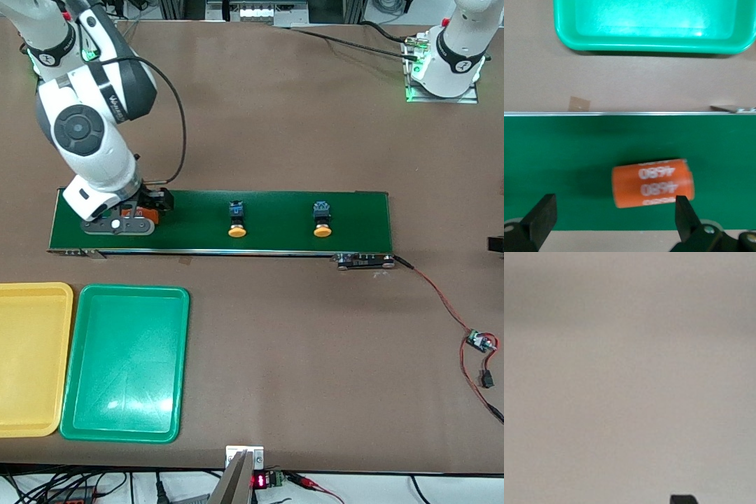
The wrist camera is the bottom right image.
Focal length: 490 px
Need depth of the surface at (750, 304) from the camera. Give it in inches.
12.0 in from the camera.
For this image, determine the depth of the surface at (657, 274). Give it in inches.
Roughly 11.4 in.
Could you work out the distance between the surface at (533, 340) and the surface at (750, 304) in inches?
Roughly 5.4 in in a straight line.
